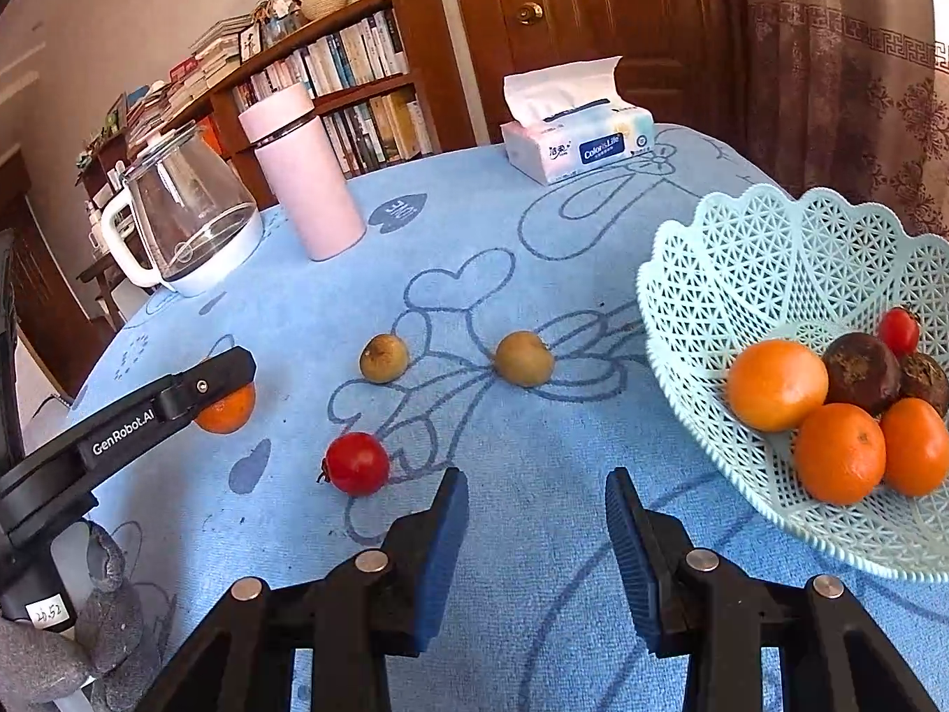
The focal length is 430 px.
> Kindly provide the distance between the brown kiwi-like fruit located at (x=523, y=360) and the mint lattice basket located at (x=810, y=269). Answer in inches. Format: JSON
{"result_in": 6.8}
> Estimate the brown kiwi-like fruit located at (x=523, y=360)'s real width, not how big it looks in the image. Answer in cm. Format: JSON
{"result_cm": 2.5}
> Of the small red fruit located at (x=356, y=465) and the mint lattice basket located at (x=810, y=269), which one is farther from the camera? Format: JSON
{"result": "mint lattice basket"}
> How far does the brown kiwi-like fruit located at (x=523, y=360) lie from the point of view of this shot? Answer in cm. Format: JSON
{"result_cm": 19.7}
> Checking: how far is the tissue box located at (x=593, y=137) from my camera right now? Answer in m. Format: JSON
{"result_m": 0.345}
